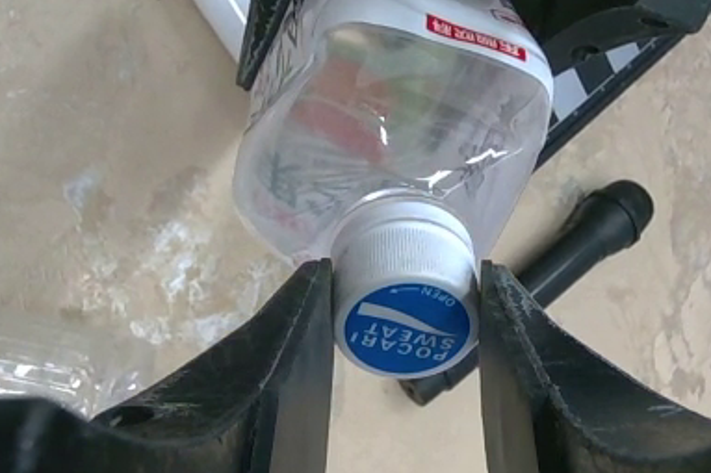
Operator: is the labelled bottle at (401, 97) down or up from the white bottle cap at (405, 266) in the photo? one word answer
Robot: up
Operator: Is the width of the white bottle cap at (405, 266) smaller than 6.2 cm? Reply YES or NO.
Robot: YES
